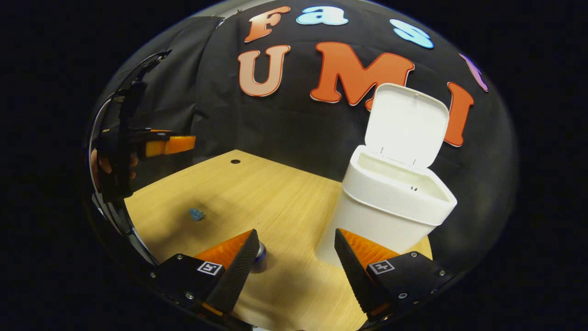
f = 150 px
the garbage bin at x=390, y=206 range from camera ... 154 mm
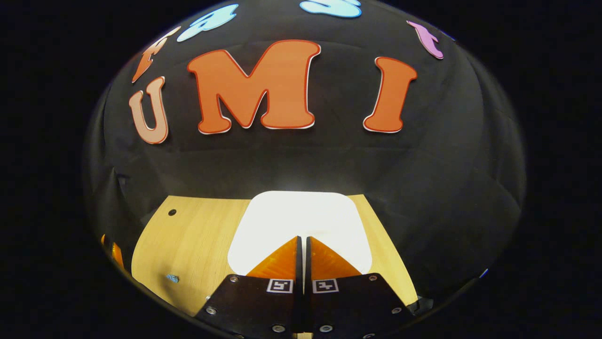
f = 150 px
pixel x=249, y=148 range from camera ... 488 mm
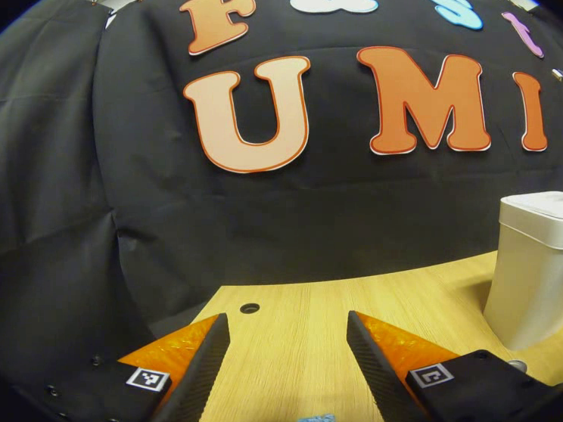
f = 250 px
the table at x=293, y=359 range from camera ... 360 mm
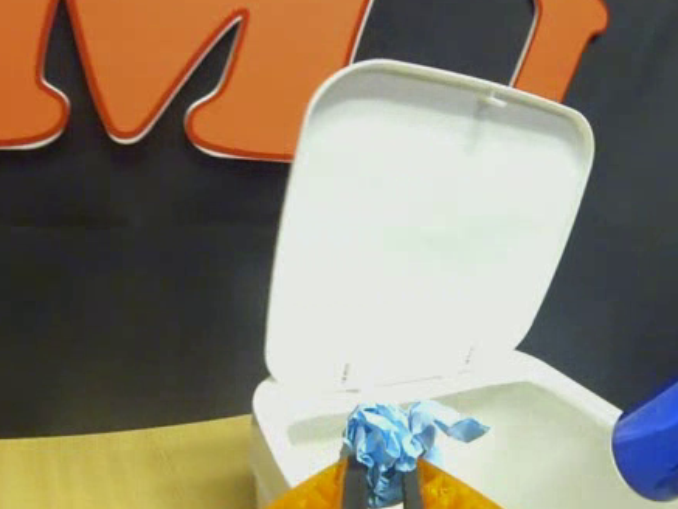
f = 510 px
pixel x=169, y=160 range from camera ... 351 mm
